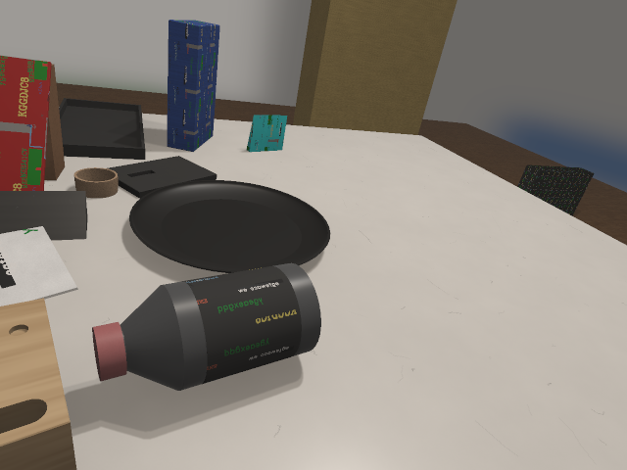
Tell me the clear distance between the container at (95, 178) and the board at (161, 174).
Approx. 0.005 m.

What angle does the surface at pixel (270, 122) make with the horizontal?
Approx. 90 deg.

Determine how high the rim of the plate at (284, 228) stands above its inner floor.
Approx. 0.012 m.

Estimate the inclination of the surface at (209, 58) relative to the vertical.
Approx. 0 deg.

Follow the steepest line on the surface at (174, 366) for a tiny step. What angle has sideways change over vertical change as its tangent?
Approx. 7 deg.

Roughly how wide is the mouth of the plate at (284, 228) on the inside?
Approx. 0.198 m.

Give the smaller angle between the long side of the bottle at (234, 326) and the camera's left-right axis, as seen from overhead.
Approx. 31 deg.

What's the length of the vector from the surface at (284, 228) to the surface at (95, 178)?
Approx. 0.228 m.

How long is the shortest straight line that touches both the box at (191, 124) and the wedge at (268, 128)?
Approx. 0.068 m.

